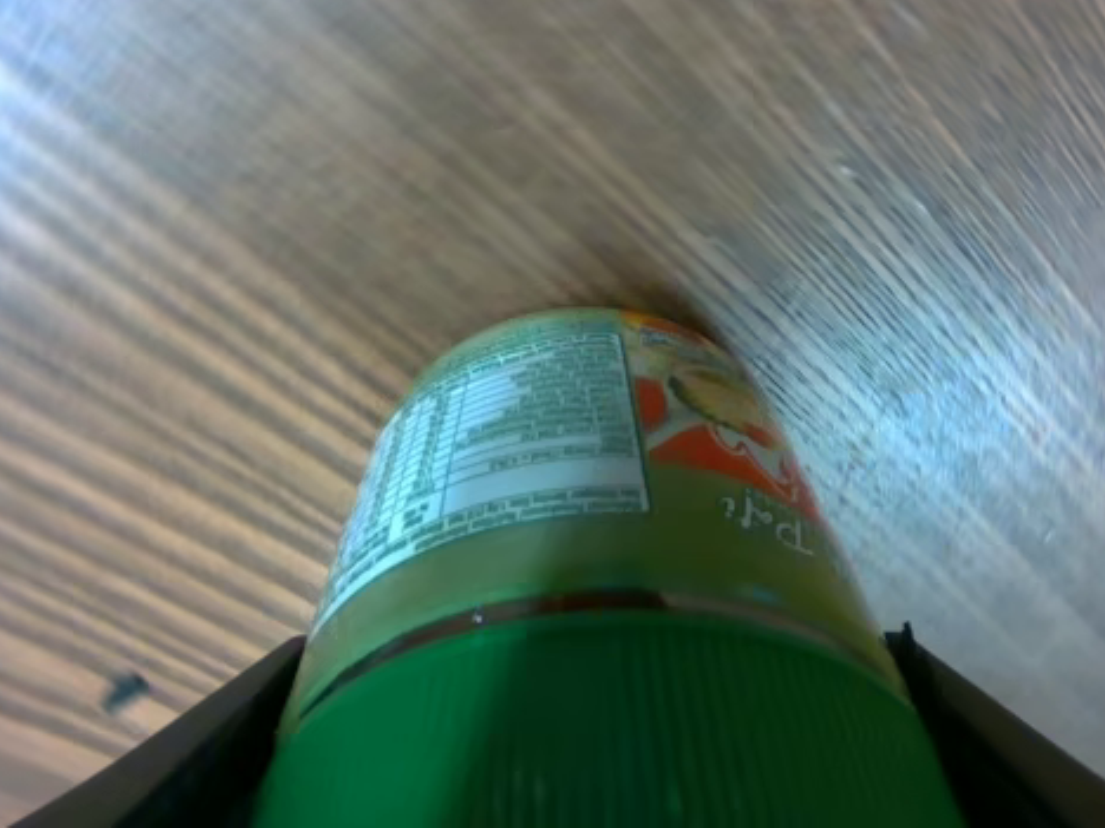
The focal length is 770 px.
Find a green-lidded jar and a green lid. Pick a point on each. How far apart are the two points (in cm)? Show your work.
Green-lidded jar: at (593, 659), depth ≈ 5.8 cm
Green lid: at (584, 718), depth ≈ 5.5 cm
Gap in the image plane ≈ 0.3 cm
Depth gap = 5.8 − 5.5 = 0.3 cm
Straight-line distance = √(gap in the image plane² + depth gap²) = √(0.3² + 0.3²) = 0.4 cm
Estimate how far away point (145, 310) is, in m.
0.110
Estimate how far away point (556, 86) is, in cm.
9.7
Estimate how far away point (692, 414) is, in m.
0.089
